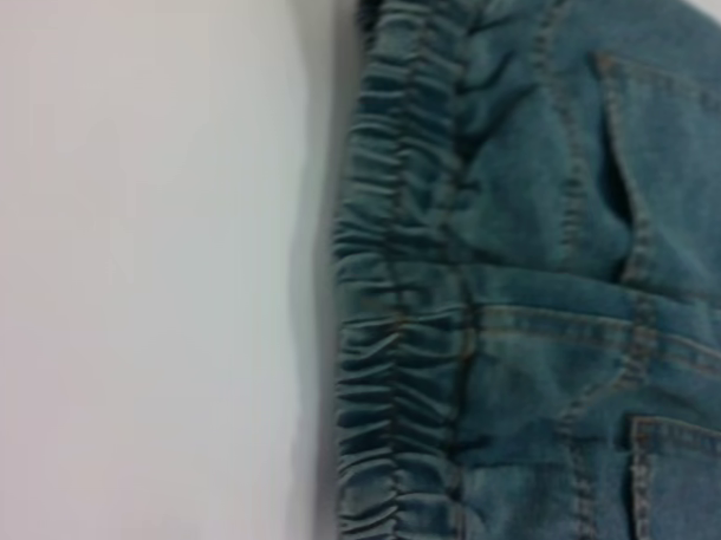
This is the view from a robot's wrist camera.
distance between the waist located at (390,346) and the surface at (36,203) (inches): 4
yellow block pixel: Not in frame.
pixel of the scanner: No scanner in this image.
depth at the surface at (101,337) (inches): 8
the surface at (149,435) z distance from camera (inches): 8
